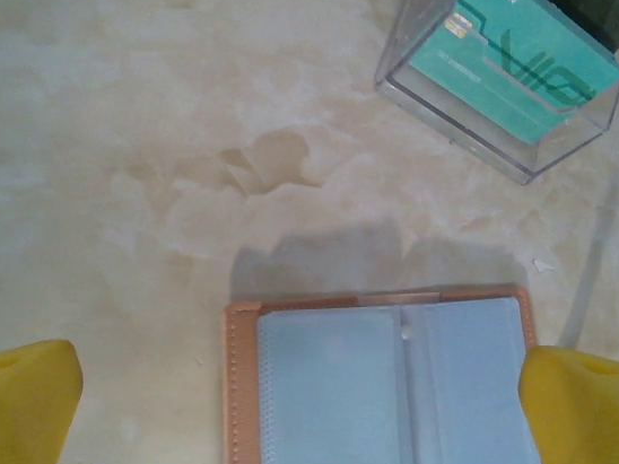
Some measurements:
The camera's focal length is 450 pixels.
Operator: How distant is the wallet @ (394, 382) from the gripper fingertips (cm)?
Robot: 10.3cm
